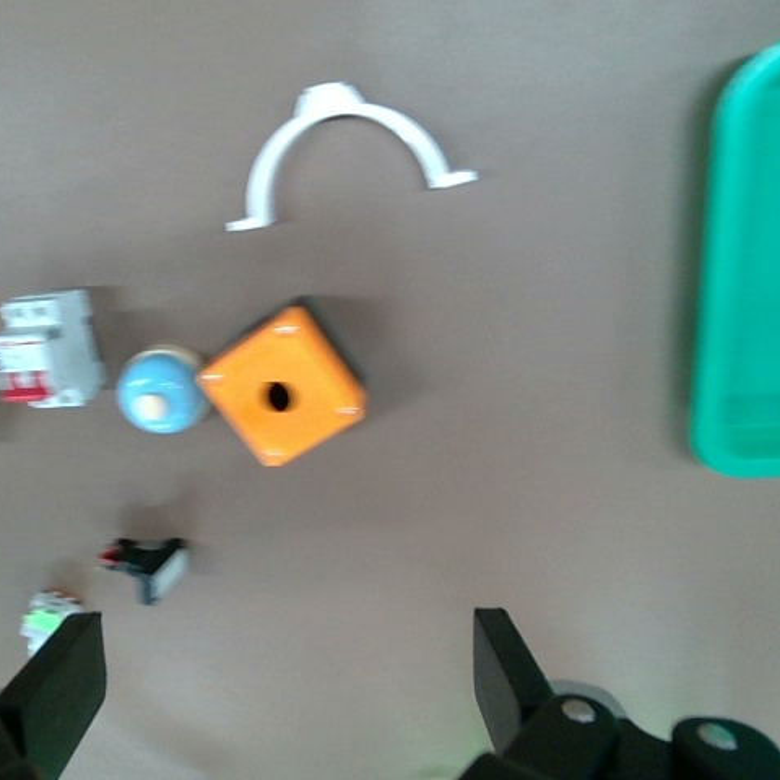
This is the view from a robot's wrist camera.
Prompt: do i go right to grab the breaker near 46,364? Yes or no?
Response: No.

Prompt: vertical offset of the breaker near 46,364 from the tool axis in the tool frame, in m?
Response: 0.049 up

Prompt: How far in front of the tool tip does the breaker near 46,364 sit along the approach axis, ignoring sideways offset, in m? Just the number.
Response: 0.251

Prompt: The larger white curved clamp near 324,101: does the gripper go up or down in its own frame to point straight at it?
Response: up

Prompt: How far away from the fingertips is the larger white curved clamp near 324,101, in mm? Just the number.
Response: 317

